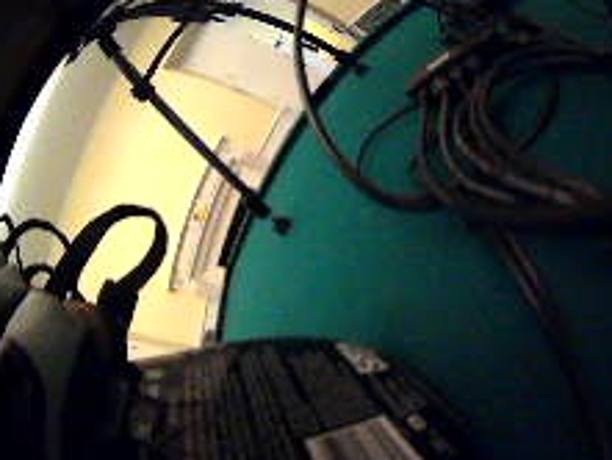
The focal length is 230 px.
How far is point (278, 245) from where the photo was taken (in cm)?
43.6

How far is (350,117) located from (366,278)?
1.078 ft

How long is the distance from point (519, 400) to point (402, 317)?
0.093m

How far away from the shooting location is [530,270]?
0.065m

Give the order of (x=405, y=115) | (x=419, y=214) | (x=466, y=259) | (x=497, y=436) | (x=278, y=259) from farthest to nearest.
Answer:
(x=278, y=259)
(x=405, y=115)
(x=419, y=214)
(x=466, y=259)
(x=497, y=436)

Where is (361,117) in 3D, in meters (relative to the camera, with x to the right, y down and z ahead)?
(0.083, -0.189, 0.344)

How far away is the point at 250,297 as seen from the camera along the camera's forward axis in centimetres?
47.3

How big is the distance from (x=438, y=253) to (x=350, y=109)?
38.5 cm

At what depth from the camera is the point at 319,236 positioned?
0.293m

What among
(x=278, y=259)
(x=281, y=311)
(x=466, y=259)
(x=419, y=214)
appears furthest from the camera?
(x=278, y=259)

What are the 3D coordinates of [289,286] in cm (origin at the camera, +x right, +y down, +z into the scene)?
(-2.5, 7.9, 31.6)

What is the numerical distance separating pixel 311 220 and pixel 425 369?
26.2cm

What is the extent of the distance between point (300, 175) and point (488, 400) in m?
0.487

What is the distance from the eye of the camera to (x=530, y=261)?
67 mm

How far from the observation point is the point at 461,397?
0.076 metres

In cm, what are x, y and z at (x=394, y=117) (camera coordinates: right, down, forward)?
(10.0, -14.1, 24.3)

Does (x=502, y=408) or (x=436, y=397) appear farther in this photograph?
(x=436, y=397)

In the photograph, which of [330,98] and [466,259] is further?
[330,98]

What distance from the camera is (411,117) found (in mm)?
221

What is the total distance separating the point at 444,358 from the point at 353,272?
0.381 ft

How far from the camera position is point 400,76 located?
0.295 meters

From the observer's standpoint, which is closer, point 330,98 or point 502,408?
point 502,408

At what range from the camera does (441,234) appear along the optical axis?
13.4cm
